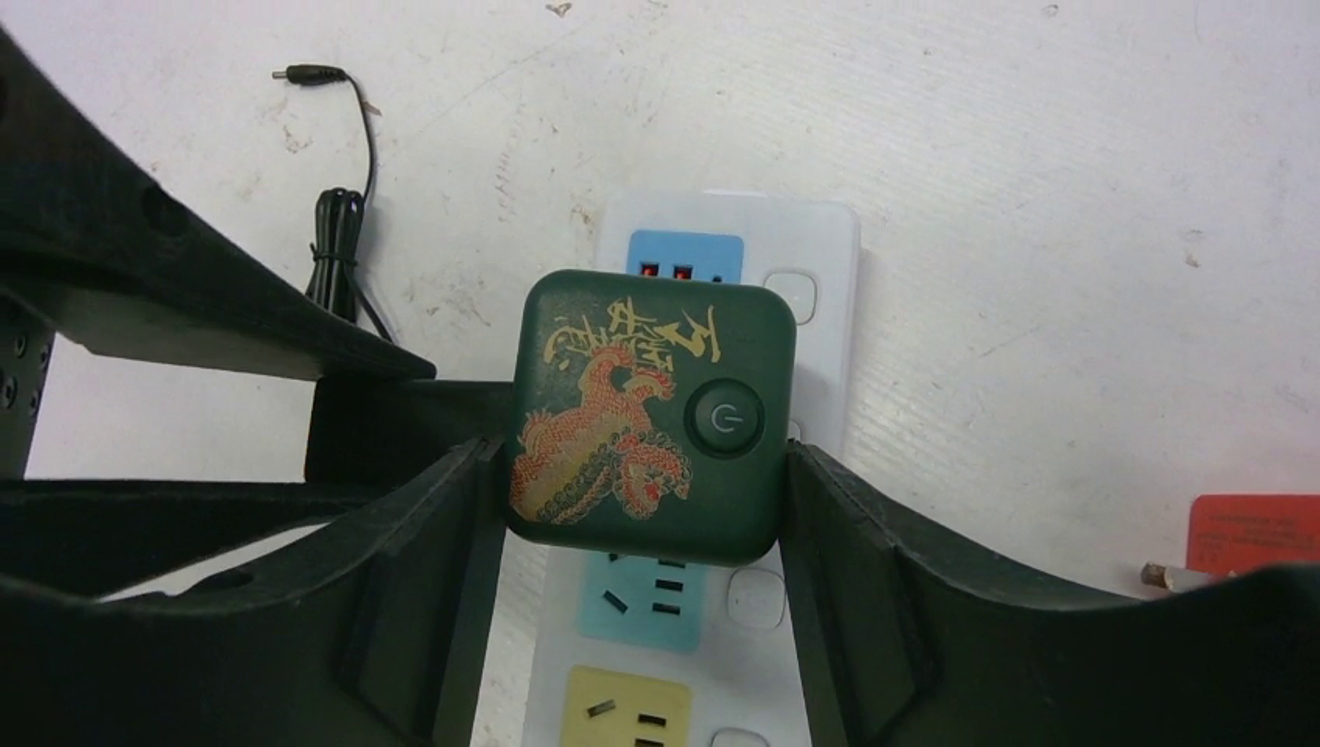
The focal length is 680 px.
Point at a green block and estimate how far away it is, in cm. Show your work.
Position in the image: (652, 380)
Endpoints: (637, 552), (661, 281)
Size in the image = √((661 − 637)² + (552 − 281)²) = 272 px
Physical size ≈ 5.3 cm
Depth = focal length × physical size / size in the image = 680 × 5.3 / 272 = 13.2 cm
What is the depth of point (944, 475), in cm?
20.2
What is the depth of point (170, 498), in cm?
10.9
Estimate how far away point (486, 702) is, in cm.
23.0
